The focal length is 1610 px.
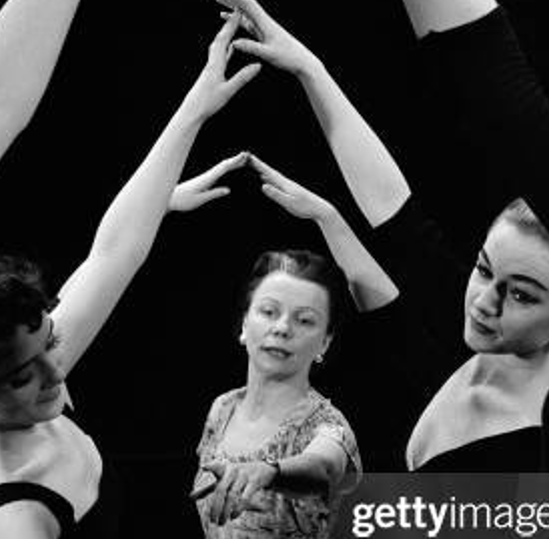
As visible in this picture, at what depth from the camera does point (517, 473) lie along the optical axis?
2.63 m

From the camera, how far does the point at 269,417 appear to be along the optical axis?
3404 mm

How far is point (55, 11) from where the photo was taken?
5.08 feet

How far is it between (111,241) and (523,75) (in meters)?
1.04

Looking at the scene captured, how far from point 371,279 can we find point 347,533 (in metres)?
0.61

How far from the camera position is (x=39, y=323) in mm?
2128

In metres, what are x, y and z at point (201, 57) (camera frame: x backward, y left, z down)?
(-4.31, 0.20, -0.57)

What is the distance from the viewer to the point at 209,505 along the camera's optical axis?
129 inches

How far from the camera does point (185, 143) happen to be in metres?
2.53

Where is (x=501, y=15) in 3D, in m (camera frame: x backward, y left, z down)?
(-1.59, -0.22, -0.25)

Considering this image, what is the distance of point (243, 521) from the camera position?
3.33m

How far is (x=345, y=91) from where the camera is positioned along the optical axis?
425 cm

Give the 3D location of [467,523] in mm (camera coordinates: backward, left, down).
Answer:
(-2663, -320, 421)

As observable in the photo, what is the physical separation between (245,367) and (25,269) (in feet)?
7.43

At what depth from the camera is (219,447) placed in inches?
136
